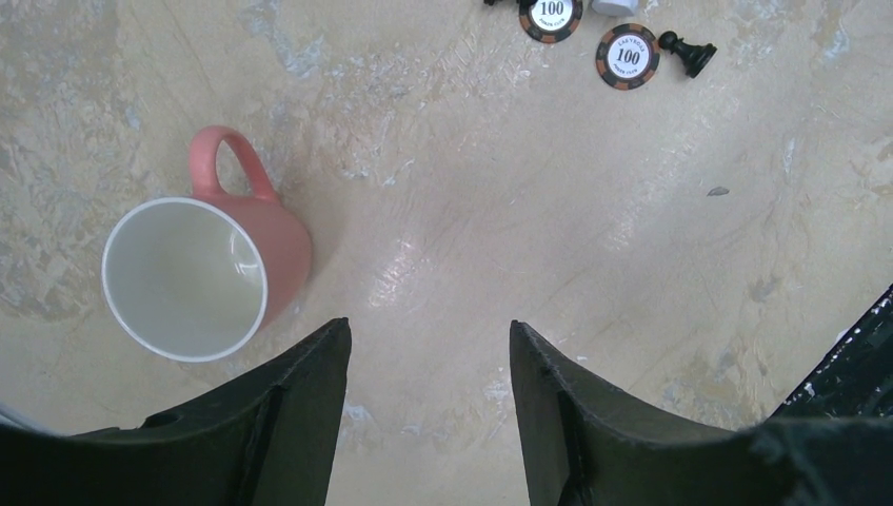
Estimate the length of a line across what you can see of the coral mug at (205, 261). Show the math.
Real span ≈ 11.3 cm
Edge pixels: (136, 339), (271, 187)
Apparent span = √((271 - 136)² + (339 - 187)²) = 203 px
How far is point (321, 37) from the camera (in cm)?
29.0
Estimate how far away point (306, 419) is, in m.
0.101
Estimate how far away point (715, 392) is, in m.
0.329
